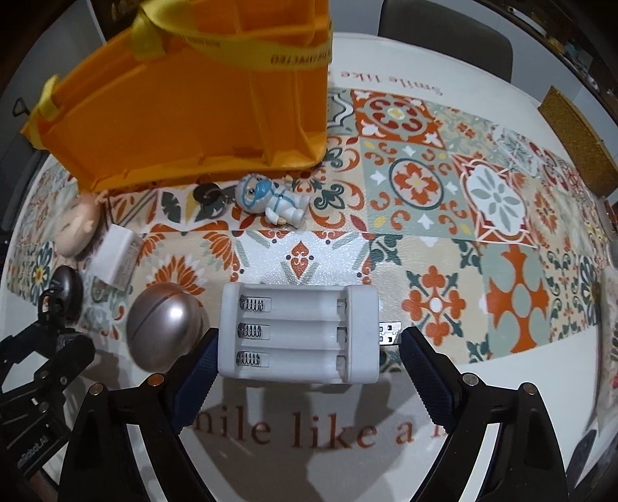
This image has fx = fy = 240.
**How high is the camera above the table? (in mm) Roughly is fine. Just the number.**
146

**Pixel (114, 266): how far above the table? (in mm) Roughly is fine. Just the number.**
22

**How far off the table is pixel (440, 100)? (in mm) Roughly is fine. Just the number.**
0

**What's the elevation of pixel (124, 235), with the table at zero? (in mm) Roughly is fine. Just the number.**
22

